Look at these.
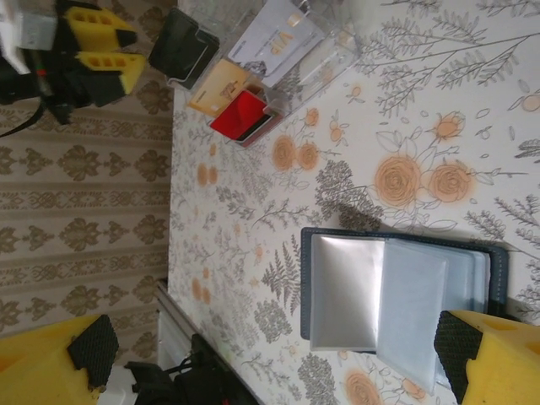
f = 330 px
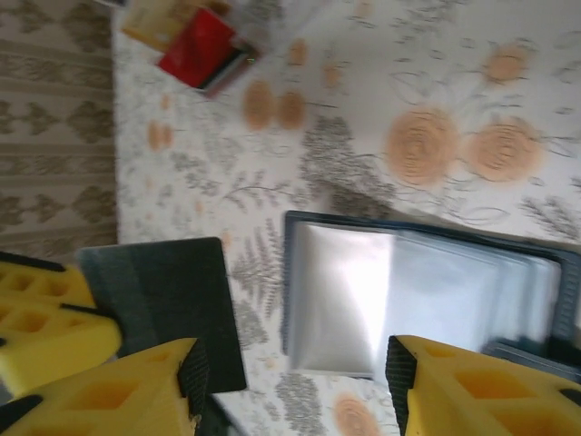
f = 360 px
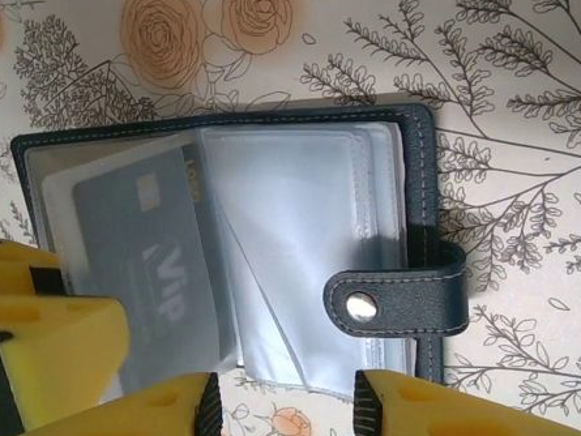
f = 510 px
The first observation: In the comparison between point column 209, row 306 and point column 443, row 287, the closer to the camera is point column 443, row 287.
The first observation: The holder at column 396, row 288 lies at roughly 0.252 meters from the camera.
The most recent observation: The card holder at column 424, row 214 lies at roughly 0.149 meters from the camera.
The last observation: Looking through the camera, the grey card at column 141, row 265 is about 0.155 meters away.
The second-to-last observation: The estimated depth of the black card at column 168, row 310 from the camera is 0.141 meters.
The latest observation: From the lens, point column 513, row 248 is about 0.146 meters away.
